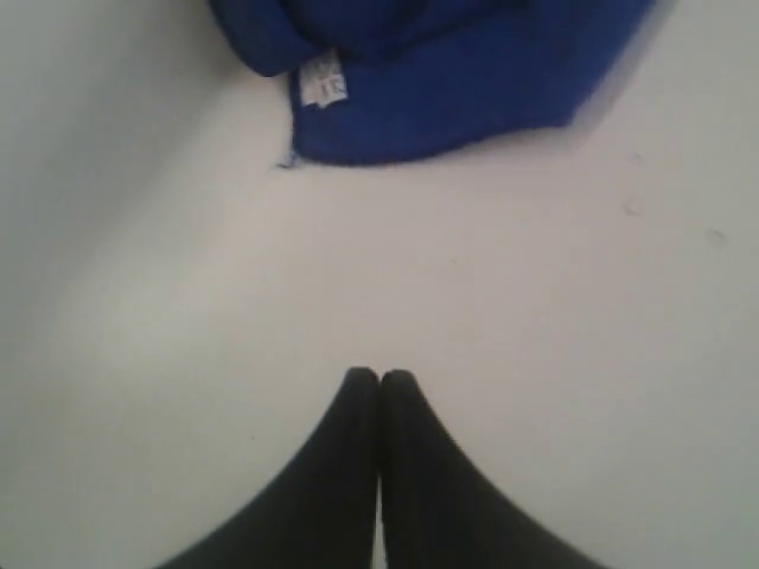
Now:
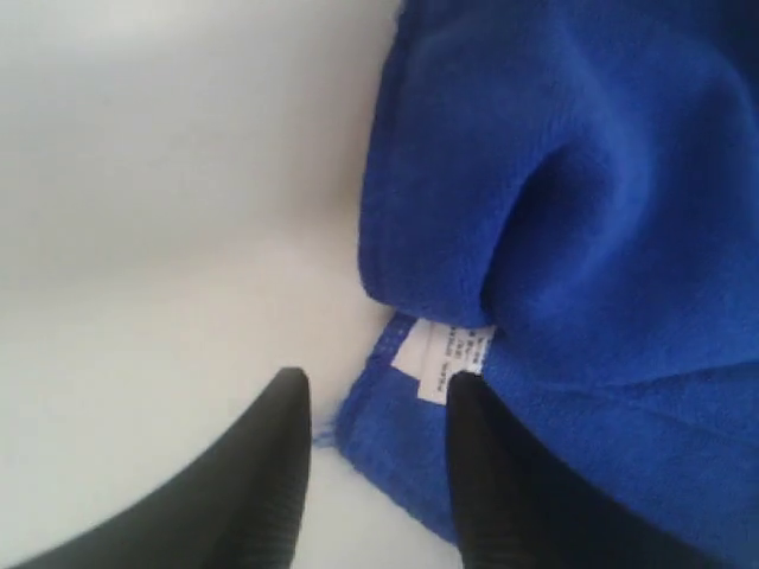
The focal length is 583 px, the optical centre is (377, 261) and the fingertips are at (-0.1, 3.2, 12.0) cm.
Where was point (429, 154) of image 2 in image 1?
out of view
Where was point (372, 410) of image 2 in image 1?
[306, 132]
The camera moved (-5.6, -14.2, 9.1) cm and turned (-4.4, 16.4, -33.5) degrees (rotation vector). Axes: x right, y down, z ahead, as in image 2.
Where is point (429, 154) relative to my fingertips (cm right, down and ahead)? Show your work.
Match in image 1: out of view, so can't triangulate
Depth by eye ≈ 14.1 cm
Right of the camera = (x − centre x) × depth / focal length = (429 − 377) × 14.1 / 583 = 1.3 cm
Down from the camera = (y − centre y) × depth / focal length = (154 − 261) × 14.1 / 583 = -2.6 cm
Offset = (right, down, depth) − fingertips = (1.3, -2.6, 14.1) − (-0.1, 3.2, 12.0) = (1.4, -5.8, 2.1) cm
Between the fingers? no
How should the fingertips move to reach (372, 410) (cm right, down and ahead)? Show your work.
Match in image 1: (306, 132)
Lens distortion: small
With the camera's turn undone = (306, 132) rotated by (4.4, -16.4, 33.5) degrees = (239, 8)
Parallax in y = 8 − 410 = -402 px
Pixels from centre = 8 − 261 = -253 px
Depth = (focal length × move down − pixels from centre × move ahead) / parallax = (583 × (-14.2) − (-253) × 9.1) / (-402) = (-8278.6 − (-2302.3)) / (-402) = -5976.3 / (-402) = 14.9 cm
Right of the camera = (x − centre x) × depth / focal length = (372 − 377) × 14.9 / 583 = -0.1 cm
Down from the camera = (y − centre y) × depth / focal length = (410 − 261) × 14.9 / 583 = 3.8 cm
Offset = (right, down, depth) − fingertips = (-0.1, 3.8, 14.9) − (-0.1, 3.2, 12.0) = (0.0, 0.6, 2.9) cm
Between the fingers? no
